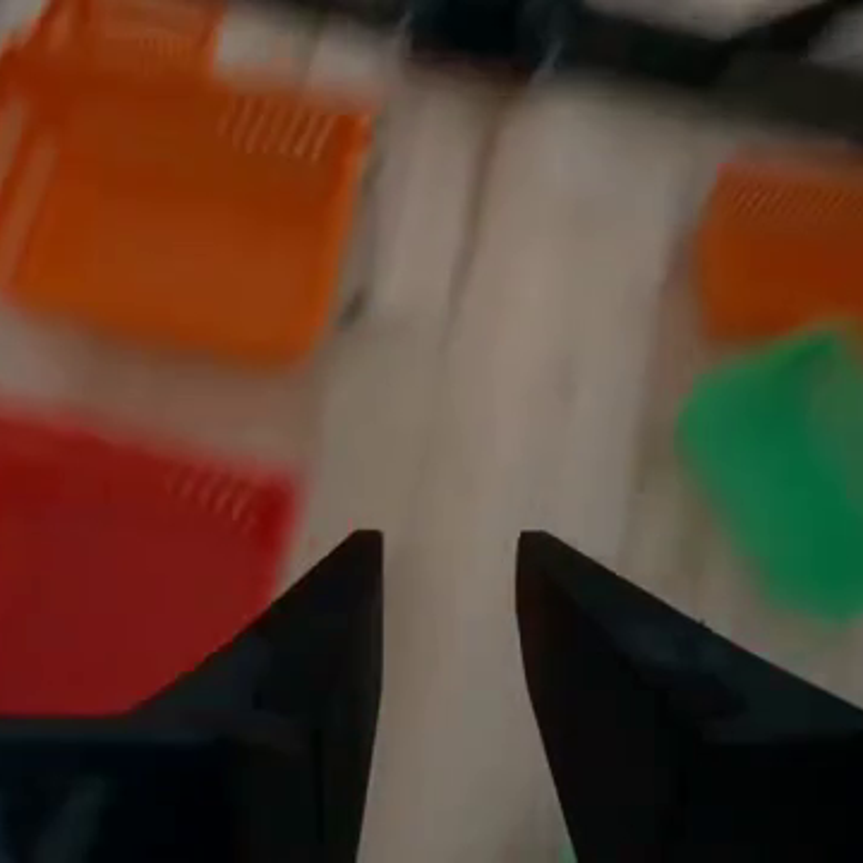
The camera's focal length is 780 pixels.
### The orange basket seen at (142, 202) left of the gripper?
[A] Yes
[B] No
A

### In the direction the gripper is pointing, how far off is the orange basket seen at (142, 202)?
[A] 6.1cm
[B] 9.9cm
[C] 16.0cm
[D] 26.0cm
D

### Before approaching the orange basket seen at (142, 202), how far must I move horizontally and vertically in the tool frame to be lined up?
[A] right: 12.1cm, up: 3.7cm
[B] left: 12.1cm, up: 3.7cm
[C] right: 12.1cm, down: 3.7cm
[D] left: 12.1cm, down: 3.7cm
B

